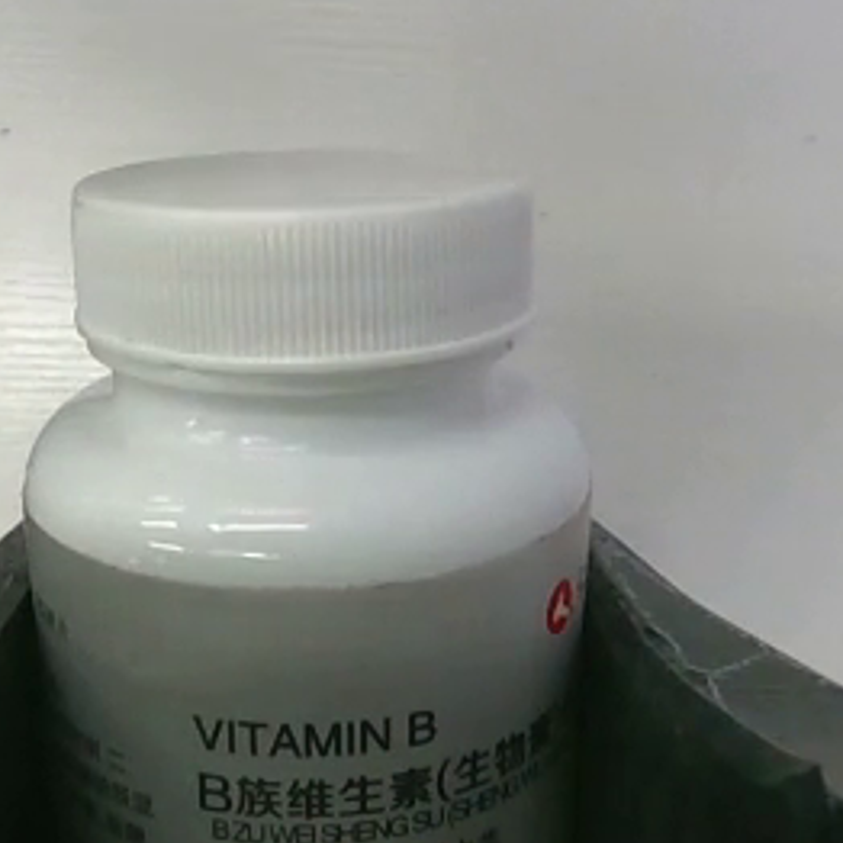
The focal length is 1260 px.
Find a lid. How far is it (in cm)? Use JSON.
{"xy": [252, 262], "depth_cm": 8.8}
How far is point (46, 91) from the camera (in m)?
0.37
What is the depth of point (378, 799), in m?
0.10
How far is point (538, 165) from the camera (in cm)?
35.9
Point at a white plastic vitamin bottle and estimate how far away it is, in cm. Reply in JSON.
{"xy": [310, 519], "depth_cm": 9.0}
